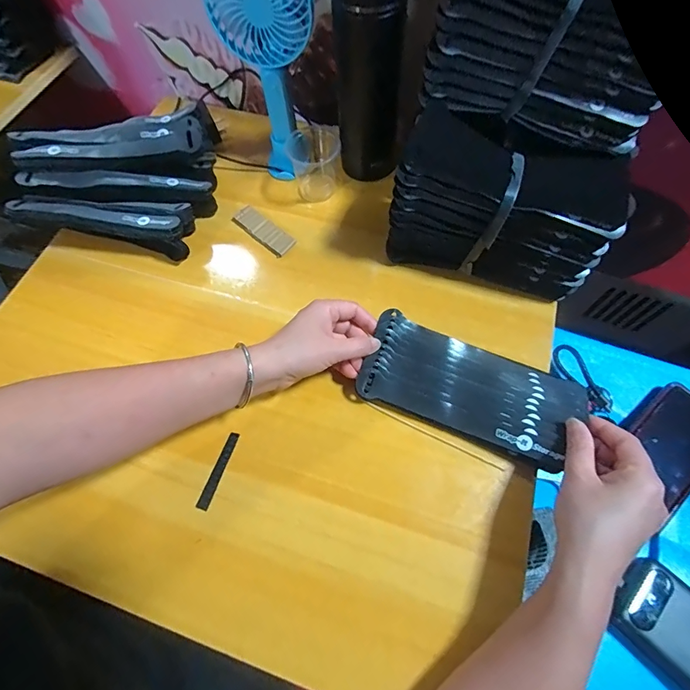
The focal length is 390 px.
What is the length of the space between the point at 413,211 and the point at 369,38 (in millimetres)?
185

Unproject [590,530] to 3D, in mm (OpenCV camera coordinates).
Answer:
(170, 129, 266)

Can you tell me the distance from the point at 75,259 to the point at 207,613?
42.8 centimetres

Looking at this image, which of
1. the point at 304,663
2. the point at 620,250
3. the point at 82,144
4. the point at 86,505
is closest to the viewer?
the point at 304,663

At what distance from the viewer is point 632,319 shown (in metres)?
0.873

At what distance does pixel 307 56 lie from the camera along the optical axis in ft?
1.720

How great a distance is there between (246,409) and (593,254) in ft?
1.217

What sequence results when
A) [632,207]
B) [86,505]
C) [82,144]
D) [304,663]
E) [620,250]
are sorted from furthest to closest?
1. [620,250]
2. [632,207]
3. [82,144]
4. [86,505]
5. [304,663]

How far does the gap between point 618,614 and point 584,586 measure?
0.614ft

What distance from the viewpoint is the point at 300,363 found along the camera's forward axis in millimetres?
336

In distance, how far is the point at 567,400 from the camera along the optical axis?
0.353 m

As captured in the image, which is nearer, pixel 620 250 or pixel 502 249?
pixel 502 249

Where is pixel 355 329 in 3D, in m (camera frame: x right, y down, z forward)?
(0.010, -0.016, 0.392)

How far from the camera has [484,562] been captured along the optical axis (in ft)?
1.060

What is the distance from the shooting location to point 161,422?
11.97 inches

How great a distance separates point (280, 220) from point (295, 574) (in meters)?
0.392

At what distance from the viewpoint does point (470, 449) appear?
363 millimetres

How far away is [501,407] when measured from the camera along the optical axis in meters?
0.356

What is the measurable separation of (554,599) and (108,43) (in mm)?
914

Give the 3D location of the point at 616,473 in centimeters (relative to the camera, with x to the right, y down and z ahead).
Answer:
(20.4, 9.7, 29.0)

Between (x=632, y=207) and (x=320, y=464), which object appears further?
(x=632, y=207)

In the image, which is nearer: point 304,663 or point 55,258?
point 304,663

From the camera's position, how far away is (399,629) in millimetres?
300
